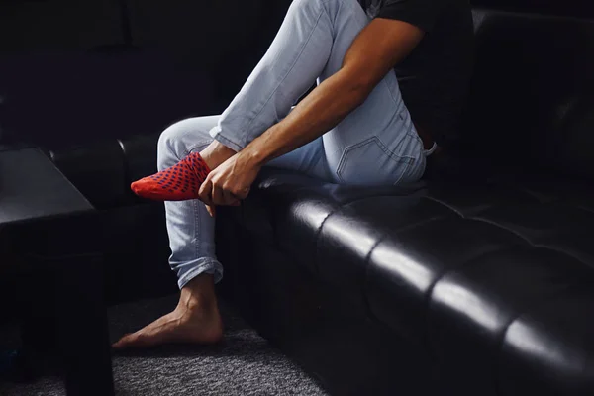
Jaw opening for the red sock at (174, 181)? Best guess: 0.08 m.
